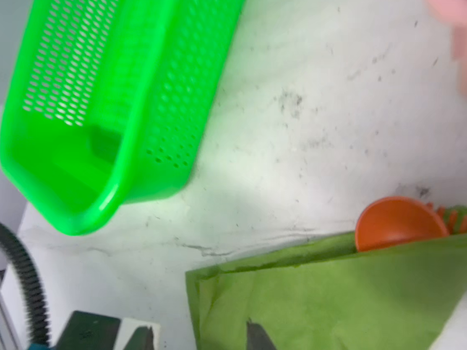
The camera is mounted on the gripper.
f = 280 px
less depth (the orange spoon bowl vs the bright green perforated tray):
The orange spoon bowl.
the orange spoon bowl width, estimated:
23 millimetres.
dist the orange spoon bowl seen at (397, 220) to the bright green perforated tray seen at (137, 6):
364 millimetres.
